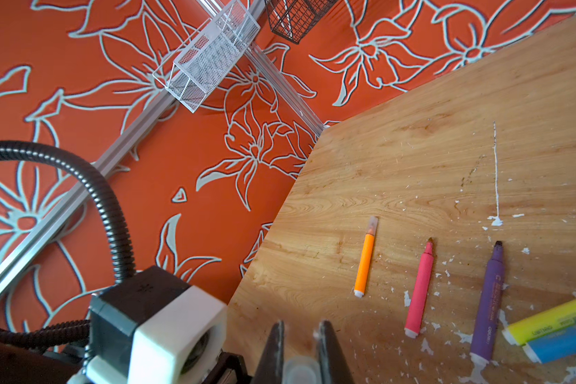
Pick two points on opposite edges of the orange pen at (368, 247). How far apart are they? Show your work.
Real span ≈ 13.6 cm
Edges: (358, 297), (375, 216)
Span in pixels = √((375 - 358)² + (297 - 216)²) = 83 px
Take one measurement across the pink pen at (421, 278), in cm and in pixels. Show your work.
Real span ≈ 12.0 cm
Edges: (410, 337), (430, 239)
Span in pixels = √((430 - 410)² + (337 - 239)²) = 100 px
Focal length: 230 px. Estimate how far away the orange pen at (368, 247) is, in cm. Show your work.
Distance from the camera = focal length × real span / span in pixels = 230 × 13.6 / 83 = 37.7 cm
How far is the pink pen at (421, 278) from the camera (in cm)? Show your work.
Distance from the camera = focal length × real span / span in pixels = 230 × 12.0 / 100 = 27.6 cm
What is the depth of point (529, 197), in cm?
27.3
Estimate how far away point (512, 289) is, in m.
0.238
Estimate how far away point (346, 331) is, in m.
0.344
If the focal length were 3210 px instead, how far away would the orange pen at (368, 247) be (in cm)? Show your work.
Distance from the camera = focal length × real span / span in pixels = 3210 × 13.6 / 83 = 526.0 cm
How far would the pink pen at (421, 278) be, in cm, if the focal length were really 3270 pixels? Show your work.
Distance from the camera = focal length × real span / span in pixels = 3270 × 12.0 / 100 = 392.4 cm
